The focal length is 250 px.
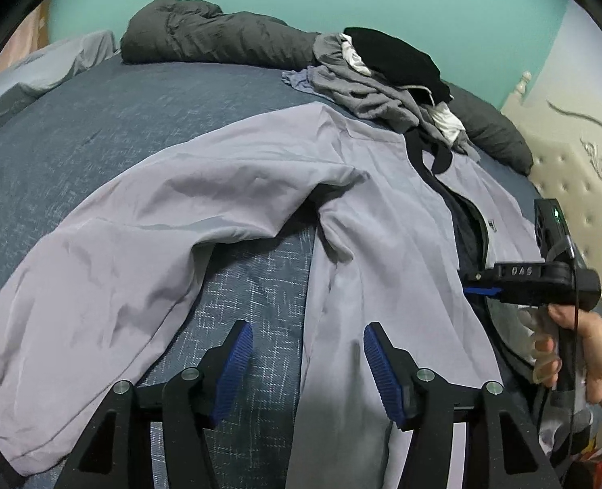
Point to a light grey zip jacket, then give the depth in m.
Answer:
(246, 195), 0.176 m

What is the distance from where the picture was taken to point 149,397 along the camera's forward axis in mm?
61

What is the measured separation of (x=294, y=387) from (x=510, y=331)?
274 mm

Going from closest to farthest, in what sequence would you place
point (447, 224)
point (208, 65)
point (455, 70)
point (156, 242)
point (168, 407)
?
point (168, 407), point (156, 242), point (447, 224), point (208, 65), point (455, 70)

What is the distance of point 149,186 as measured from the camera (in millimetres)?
156

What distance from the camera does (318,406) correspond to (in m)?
0.12

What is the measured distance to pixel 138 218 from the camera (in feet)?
0.47

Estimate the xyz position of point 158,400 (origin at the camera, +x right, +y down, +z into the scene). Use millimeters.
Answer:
(-48, 51, 61)

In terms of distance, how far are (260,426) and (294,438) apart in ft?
0.08

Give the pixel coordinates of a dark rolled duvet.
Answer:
(210, 37)

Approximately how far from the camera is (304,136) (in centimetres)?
28.4

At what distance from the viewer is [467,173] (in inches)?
16.16

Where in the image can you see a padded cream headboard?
(581, 195)

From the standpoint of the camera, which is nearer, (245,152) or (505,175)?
(245,152)

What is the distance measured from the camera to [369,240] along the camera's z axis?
19.2cm

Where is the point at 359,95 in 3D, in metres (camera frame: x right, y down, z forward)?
(0.140, -0.372, 0.522)

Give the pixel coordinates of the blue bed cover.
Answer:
(105,118)

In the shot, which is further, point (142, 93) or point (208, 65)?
point (208, 65)

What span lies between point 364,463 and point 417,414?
80mm

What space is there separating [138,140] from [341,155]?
27.4 centimetres

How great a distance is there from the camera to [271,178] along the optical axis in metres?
0.18
